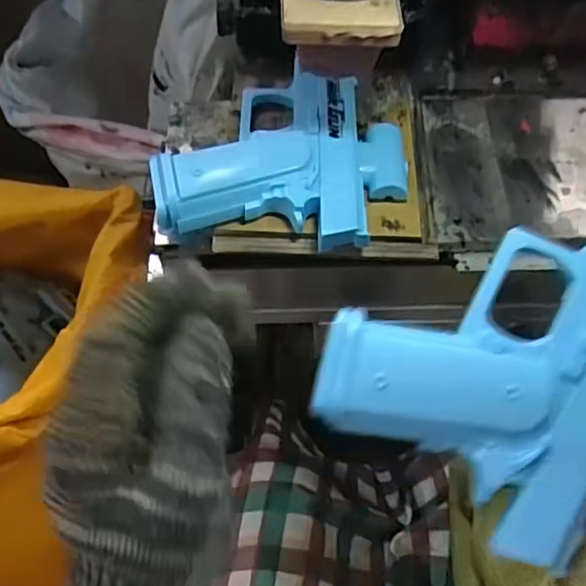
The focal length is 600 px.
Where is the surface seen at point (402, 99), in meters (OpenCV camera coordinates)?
(0.065, -0.114, 0.354)

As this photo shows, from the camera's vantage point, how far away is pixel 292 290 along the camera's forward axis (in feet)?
2.106

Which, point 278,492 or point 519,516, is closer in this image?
point 519,516

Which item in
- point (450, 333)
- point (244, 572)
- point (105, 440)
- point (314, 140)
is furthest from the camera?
point (244, 572)

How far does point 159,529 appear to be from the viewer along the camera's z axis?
0.629 feet

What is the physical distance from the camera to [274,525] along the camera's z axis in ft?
1.601

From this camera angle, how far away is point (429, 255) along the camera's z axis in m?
0.303

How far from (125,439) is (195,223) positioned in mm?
125

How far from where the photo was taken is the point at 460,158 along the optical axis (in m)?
0.347

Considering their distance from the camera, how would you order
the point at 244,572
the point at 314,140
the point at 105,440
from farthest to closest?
the point at 244,572, the point at 314,140, the point at 105,440

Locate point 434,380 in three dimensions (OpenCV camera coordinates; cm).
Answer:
(5.1, 3.2, 21.7)

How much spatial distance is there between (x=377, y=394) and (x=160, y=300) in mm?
86

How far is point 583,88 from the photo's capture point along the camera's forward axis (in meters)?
0.422

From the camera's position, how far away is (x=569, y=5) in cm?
35.1

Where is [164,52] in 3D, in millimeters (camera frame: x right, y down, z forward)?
(-121, -227, 566)

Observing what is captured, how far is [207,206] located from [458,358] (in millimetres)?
143

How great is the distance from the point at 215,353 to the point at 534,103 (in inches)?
10.90

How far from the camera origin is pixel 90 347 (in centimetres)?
20.3

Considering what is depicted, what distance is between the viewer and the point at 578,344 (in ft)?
0.700

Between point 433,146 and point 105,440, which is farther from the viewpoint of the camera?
point 433,146

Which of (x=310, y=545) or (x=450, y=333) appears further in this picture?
(x=310, y=545)

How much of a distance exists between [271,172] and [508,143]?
0.488 ft

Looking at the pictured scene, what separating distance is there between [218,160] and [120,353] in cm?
13.1
